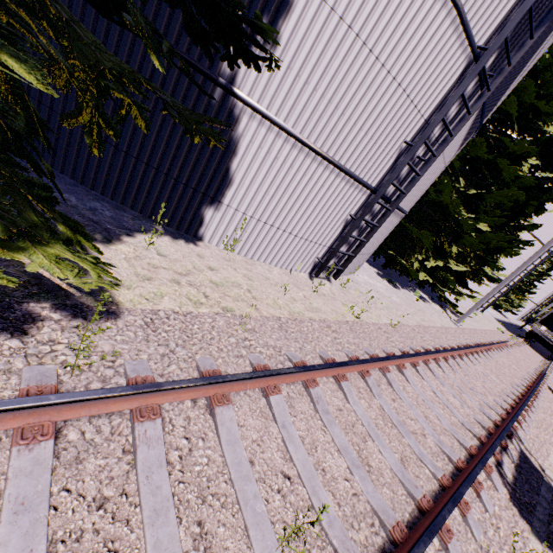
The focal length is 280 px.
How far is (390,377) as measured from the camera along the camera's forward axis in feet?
17.9

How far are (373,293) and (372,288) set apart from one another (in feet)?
1.69

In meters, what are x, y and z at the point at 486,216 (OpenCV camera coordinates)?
(10.68, -3.05, 14.03)

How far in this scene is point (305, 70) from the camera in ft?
15.2

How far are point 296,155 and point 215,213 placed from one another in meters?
2.02

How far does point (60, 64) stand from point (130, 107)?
2.27ft

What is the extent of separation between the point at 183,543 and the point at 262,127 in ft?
18.2

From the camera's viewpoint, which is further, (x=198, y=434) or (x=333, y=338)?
(x=333, y=338)

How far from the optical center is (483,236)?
12.3m

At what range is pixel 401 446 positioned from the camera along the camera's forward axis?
4.15 metres

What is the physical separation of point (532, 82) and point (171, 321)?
14.7 meters

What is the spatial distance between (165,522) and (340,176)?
612cm

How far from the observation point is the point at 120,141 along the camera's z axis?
191 inches

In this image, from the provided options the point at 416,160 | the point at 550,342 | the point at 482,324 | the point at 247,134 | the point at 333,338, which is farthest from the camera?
the point at 550,342

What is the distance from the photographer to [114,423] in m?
2.37

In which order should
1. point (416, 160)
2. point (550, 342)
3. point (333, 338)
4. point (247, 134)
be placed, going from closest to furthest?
point (247, 134) < point (333, 338) < point (416, 160) < point (550, 342)

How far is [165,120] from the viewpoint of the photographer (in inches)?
187

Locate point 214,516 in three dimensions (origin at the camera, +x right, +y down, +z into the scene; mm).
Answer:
(-503, 1951, 2250)

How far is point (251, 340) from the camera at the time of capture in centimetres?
423

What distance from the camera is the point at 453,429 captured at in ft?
17.5

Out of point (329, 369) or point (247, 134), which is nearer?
point (329, 369)

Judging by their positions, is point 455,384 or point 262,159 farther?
point 455,384

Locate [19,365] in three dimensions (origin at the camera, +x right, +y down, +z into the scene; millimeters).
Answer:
(-2137, 744, 2299)
